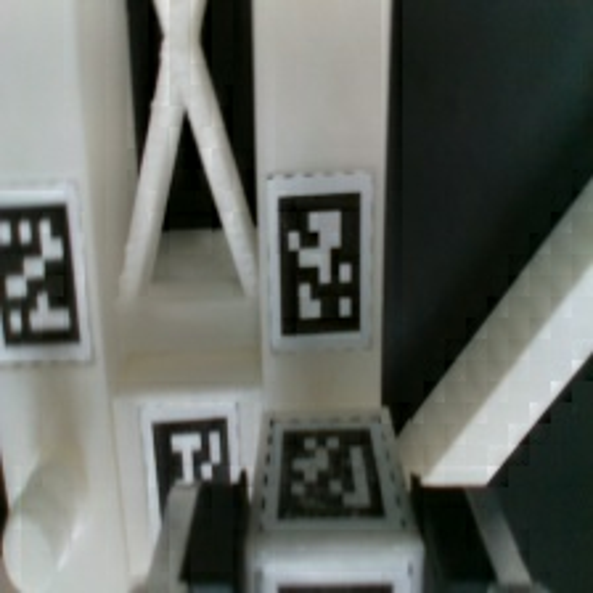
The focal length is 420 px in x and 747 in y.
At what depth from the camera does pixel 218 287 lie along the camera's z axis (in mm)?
117

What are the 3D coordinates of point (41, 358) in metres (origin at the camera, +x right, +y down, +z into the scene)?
(-0.066, 0.010, 0.107)

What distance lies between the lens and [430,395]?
0.710 ft

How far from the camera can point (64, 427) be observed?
110 mm

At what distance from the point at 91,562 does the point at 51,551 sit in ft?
0.06

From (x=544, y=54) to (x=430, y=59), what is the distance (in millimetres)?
50

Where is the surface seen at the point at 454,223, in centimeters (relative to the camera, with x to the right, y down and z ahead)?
(7.3, -1.8, 20.1)

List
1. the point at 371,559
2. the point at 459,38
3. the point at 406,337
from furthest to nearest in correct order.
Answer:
the point at 406,337 → the point at 459,38 → the point at 371,559

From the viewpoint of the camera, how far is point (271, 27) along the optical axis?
93 mm

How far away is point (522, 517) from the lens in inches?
9.02

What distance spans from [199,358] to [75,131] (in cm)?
4.3

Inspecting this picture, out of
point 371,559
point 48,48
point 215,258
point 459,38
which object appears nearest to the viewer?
point 371,559

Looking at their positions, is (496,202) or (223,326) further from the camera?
(496,202)

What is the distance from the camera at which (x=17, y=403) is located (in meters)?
0.11

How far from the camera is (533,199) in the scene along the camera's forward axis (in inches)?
7.79

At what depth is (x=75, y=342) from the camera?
10.6 centimetres

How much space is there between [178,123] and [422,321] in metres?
0.14

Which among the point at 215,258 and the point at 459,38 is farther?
the point at 459,38

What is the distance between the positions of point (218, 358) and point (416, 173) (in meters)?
0.12

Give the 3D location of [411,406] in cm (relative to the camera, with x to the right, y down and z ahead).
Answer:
(5.8, 3.4, 21.8)

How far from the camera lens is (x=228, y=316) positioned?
0.11m

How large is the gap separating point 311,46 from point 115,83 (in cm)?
5.8
